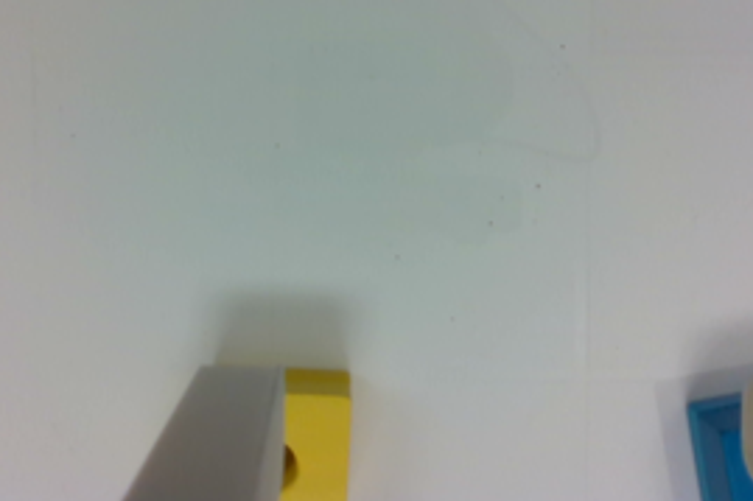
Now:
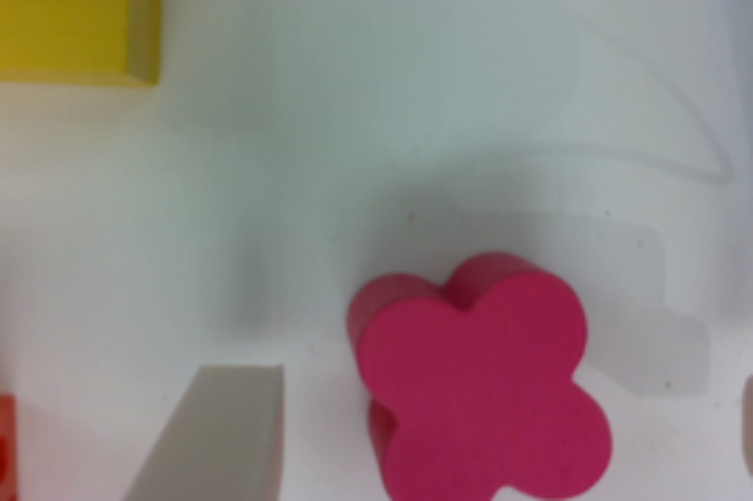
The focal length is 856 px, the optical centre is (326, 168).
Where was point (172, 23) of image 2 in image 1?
[350, 474]
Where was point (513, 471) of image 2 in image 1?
out of view
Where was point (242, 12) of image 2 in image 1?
[387, 468]
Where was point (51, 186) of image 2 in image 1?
out of view
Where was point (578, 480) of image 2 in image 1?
out of view
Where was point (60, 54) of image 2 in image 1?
out of view
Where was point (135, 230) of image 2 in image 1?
out of view
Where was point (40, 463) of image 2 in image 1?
out of view
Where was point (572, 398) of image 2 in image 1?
out of view
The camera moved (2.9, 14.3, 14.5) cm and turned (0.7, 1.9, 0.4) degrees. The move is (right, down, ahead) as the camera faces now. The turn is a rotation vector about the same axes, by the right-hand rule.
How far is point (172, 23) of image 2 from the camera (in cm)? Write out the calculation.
Same point in image 1: (350, 474)
Lens distortion: small
With the camera's turn undone = (350, 474) rotated by (-0.7, -1.9, -0.4) degrees = (324, 486)
Shift in y = 486 - 23 = 463 px
Pixels from centre = 486 - 168 = 318 px
Depth = (focal length · move down - pixels from centre · move ahead) / shift = (856 · 14.3 - 318 · 14.5) / 463 = (12240.8 - 4611) / 463 = 7629.8 / 463 = 16.5 cm
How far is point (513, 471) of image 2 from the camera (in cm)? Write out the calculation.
Same point in image 1: out of view, so can't triangulate
Estimated depth ≈ 14.6 cm
